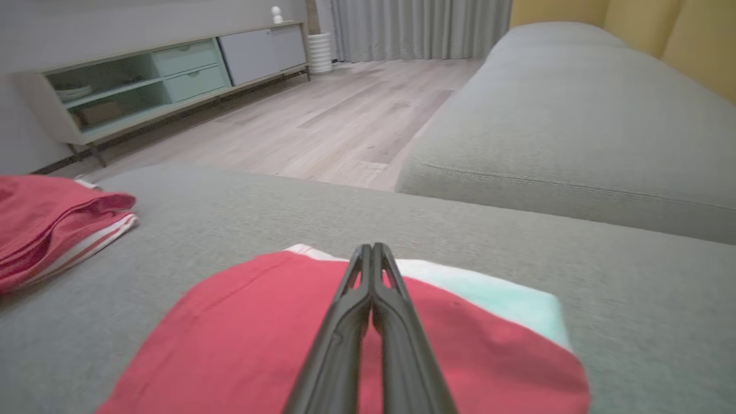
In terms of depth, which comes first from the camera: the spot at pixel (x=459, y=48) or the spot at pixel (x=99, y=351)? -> spot at pixel (x=99, y=351)
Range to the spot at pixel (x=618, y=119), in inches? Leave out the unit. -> 15.6
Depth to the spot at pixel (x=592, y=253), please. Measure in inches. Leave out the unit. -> 7.8
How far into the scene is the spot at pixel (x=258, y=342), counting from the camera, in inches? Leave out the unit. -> 4.4
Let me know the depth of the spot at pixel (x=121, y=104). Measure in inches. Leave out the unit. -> 65.1
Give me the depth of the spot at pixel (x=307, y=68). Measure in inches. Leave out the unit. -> 103.6
